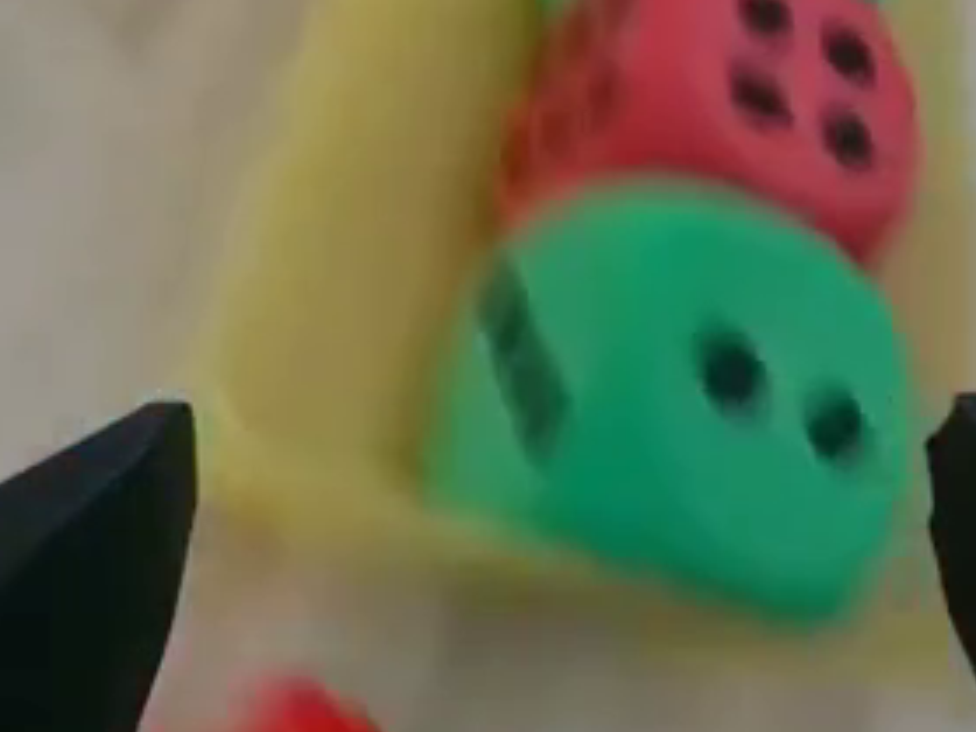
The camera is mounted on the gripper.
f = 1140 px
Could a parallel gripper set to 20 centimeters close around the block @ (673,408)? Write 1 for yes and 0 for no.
1

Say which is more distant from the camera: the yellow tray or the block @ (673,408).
the yellow tray

